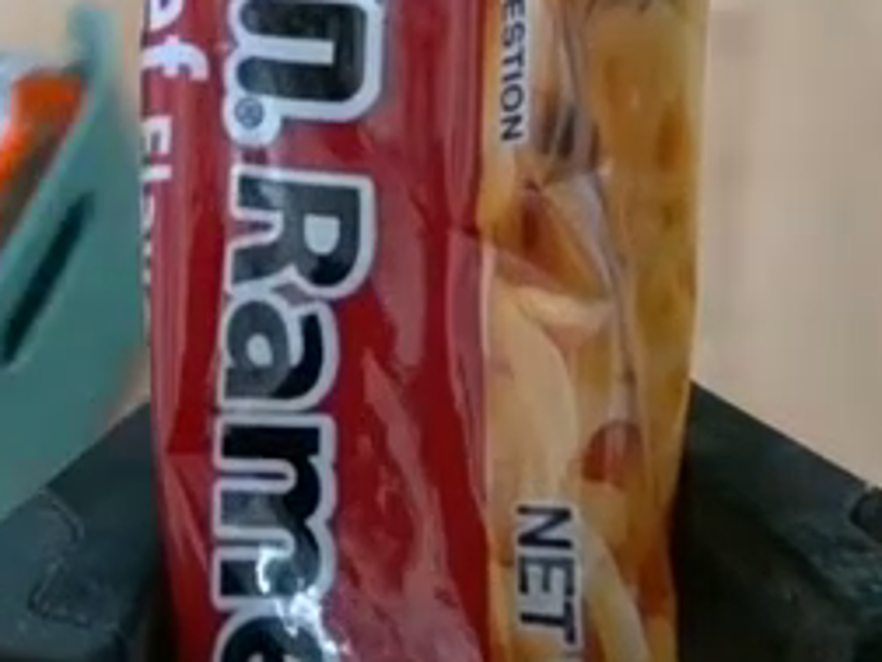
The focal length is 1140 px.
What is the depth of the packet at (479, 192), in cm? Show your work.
Real size ~ 3.4 cm
Opposite edges: (148, 192), (694, 192)
Size in pixels = 694 - 148 = 546 px
Depth = focal length * real size / size in pixels = 1140 * 3.4 / 546 = 7.1 cm
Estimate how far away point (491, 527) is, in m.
0.065
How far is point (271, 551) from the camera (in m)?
0.065
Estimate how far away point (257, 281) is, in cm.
6.6
